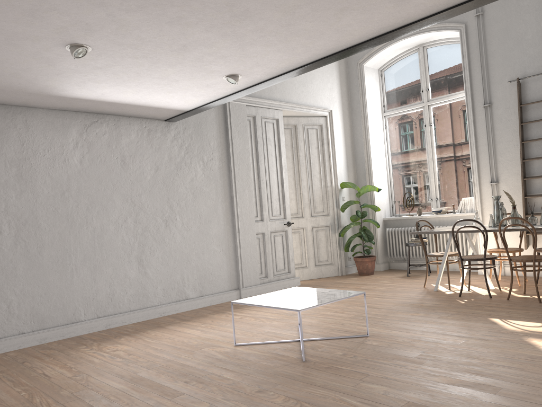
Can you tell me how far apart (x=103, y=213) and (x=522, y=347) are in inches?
172

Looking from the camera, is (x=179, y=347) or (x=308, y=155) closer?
(x=179, y=347)

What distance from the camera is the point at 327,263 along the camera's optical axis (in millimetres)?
8181

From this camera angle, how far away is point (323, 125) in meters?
8.26

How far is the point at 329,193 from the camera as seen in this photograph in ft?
27.0

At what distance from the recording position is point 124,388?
129 inches

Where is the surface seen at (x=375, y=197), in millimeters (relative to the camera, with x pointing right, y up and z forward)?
(1879, 174, 8481)

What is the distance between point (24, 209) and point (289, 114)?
449cm

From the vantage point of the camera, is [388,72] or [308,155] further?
[388,72]

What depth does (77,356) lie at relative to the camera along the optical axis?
13.9ft

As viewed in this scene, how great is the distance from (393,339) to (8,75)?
12.8ft

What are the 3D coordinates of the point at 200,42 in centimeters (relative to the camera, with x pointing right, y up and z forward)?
(-53, 124, 352)

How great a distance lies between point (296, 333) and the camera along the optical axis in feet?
14.6

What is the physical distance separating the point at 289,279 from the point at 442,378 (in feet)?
14.5

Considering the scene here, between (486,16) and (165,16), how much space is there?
5698 mm

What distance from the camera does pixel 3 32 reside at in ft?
10.1

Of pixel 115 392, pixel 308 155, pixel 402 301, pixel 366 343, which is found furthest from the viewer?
pixel 308 155

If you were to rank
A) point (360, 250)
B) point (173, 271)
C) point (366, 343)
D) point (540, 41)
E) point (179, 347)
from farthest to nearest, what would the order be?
point (360, 250) > point (540, 41) > point (173, 271) > point (179, 347) > point (366, 343)

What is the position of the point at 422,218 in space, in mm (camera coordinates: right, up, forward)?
(2617, -190, 8102)

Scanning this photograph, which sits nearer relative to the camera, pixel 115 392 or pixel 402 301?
pixel 115 392

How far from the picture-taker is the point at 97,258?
5.32 meters

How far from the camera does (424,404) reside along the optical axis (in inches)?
104

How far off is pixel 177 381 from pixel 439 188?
6151 millimetres
